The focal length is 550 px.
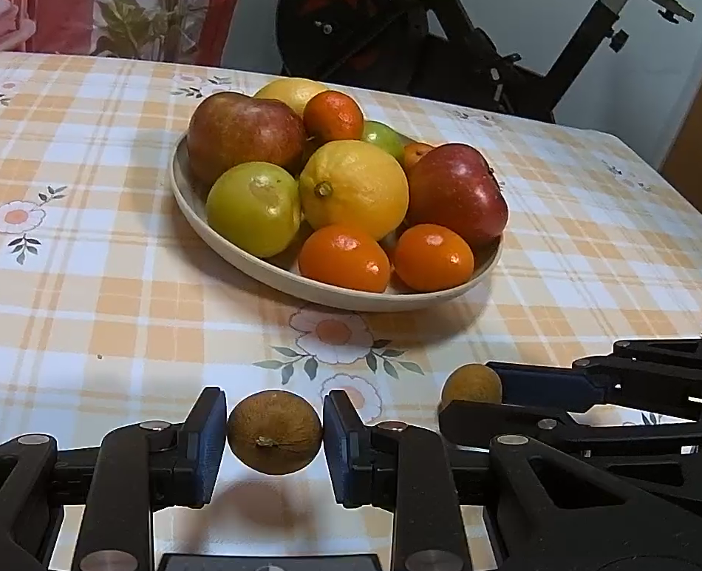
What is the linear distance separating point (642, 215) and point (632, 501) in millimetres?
489

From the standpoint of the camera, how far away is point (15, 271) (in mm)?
228

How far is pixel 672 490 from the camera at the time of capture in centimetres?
13.2

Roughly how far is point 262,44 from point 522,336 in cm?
155.2

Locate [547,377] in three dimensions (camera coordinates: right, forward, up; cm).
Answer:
(8.3, 22.0, -3.8)

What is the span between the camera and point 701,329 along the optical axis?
35.8cm

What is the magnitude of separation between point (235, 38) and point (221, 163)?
144.6cm

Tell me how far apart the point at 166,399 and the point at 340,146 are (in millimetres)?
148

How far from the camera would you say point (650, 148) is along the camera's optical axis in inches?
52.99

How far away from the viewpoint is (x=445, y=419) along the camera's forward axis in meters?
0.21

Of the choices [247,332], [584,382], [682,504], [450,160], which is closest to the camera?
[682,504]

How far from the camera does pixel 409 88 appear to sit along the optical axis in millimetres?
1406

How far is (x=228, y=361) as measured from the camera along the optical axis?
229 mm

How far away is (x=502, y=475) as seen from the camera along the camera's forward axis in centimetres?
9.0

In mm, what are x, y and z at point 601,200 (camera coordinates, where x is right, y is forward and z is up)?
(238, 478, 76)

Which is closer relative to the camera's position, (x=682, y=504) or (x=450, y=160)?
(x=682, y=504)

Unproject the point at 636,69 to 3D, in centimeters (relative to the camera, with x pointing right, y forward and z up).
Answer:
(79.2, 127.2, 56.3)

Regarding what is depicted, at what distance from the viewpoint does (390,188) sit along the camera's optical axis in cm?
28.1

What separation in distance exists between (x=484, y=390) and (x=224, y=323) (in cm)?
11.8

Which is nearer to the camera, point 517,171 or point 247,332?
point 247,332

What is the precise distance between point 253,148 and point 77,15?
618 mm

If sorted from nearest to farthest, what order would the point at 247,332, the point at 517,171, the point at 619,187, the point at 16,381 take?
the point at 16,381 → the point at 247,332 → the point at 517,171 → the point at 619,187
